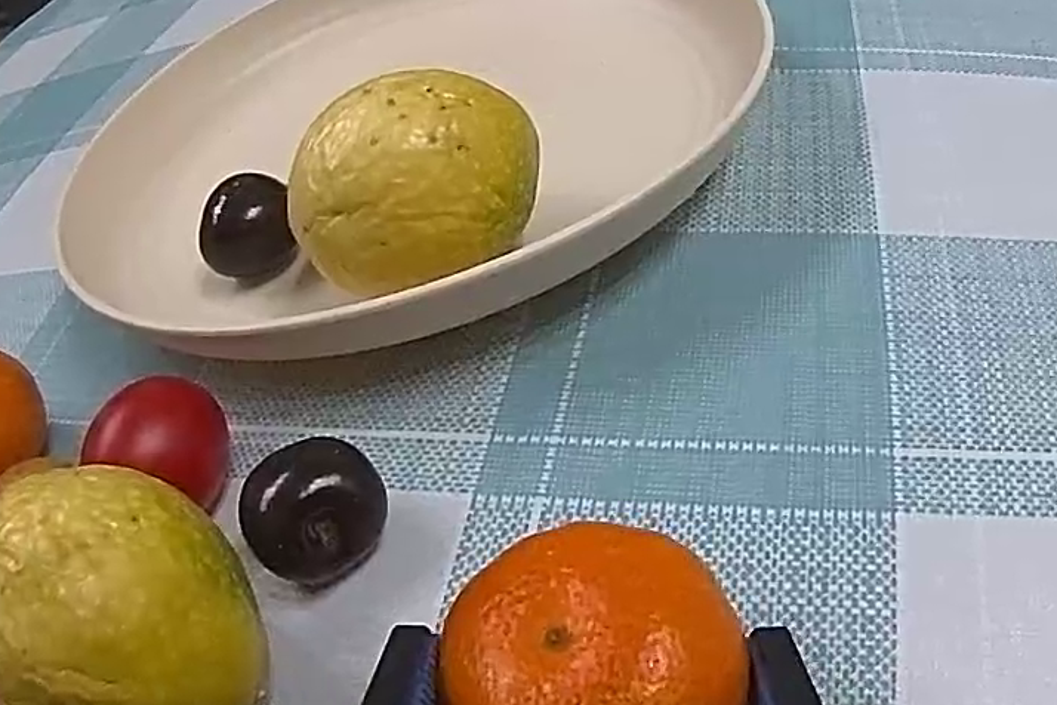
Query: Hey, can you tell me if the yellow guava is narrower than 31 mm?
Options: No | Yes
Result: No
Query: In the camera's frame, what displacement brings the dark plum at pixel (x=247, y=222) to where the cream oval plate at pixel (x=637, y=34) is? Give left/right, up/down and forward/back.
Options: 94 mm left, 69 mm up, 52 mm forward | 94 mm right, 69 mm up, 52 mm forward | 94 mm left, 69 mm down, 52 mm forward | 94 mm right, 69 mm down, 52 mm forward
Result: 94 mm right, 69 mm up, 52 mm forward
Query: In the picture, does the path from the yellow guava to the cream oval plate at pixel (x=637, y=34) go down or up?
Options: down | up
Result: up
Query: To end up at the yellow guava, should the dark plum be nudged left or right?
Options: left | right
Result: right
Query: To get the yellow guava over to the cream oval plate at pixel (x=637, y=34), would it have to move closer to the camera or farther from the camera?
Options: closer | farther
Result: farther
